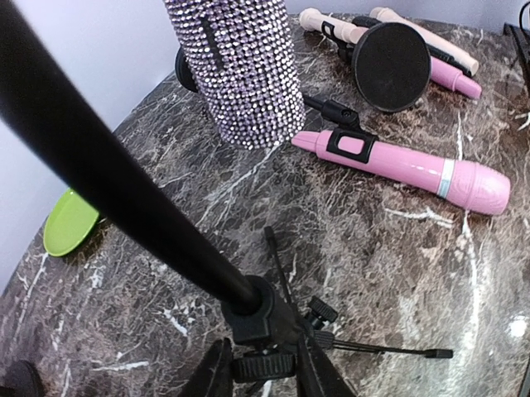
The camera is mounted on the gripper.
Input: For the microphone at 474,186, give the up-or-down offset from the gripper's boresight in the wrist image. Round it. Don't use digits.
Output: Up two centimetres.
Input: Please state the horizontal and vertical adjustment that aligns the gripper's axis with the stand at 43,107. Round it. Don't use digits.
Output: Left three centimetres and up nine centimetres.
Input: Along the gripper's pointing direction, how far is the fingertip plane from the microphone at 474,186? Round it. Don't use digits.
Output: Twelve centimetres.
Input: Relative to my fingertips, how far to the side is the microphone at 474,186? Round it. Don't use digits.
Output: Right eighteen centimetres.
